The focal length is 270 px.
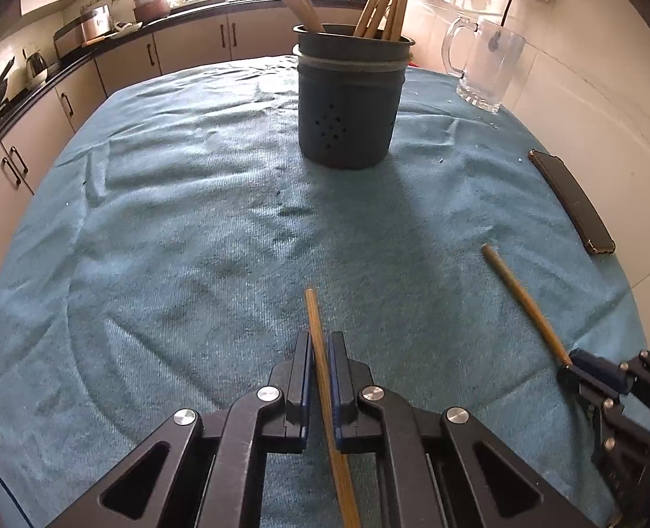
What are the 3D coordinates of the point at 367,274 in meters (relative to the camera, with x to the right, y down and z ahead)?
(0.024, 0.006, 0.154)

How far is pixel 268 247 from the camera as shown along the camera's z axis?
0.157 meters

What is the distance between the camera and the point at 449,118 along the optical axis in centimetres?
27.5

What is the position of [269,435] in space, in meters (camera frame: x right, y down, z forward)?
(-0.016, 0.048, 0.065)

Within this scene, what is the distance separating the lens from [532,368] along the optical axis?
0.128 meters

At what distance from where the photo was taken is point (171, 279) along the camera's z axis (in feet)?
0.462

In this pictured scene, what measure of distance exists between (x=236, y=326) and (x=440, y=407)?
11.4cm

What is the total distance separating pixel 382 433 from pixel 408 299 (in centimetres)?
9.3

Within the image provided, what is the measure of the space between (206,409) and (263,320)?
0.055 m

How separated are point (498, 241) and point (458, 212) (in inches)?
1.55

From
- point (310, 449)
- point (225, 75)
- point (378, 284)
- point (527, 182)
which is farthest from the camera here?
point (225, 75)

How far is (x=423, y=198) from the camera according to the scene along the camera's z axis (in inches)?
7.58

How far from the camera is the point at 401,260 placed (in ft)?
0.529

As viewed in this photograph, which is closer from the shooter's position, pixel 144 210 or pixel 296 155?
pixel 144 210

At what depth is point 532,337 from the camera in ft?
0.457

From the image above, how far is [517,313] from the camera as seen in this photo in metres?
0.148

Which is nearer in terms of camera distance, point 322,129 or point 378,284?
point 378,284

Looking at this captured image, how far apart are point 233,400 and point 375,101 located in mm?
191

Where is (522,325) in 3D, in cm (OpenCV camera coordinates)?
(13.2, 4.0, 14.4)

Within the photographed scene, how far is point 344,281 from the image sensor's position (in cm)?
15.1

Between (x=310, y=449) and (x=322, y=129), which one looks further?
(x=322, y=129)

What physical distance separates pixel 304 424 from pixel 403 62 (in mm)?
197

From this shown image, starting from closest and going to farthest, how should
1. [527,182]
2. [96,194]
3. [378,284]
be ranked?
1. [378,284]
2. [96,194]
3. [527,182]
